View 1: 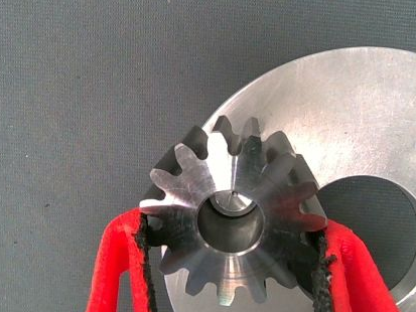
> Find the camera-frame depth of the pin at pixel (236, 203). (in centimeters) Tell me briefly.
Maybe 9.6 centimeters.
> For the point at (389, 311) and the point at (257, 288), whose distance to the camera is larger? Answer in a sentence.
The point at (257, 288) is further away.
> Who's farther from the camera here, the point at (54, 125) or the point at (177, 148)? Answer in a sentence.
I think the point at (54, 125).
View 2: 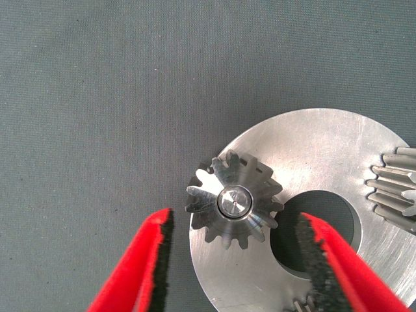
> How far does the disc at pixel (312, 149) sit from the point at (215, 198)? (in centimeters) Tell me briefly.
5.6 centimeters or so.
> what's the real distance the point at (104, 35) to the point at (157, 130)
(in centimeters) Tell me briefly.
About 5.5 centimeters apart.
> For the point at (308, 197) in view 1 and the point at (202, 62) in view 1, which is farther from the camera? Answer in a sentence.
I'd go with the point at (202, 62) in view 1.
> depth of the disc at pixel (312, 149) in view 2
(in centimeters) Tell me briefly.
Close to 12.3 centimeters.
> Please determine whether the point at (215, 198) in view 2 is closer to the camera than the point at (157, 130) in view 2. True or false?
true
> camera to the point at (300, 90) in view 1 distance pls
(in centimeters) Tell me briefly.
12.1 centimeters.
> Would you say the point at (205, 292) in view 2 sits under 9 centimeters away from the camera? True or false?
false
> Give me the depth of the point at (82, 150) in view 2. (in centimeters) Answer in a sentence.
That's 13.5 centimeters.
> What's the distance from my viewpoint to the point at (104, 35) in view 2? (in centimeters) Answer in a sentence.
The depth is 12.8 centimeters.
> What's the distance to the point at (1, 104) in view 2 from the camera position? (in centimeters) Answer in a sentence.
It's roughly 13.2 centimeters from the lens.
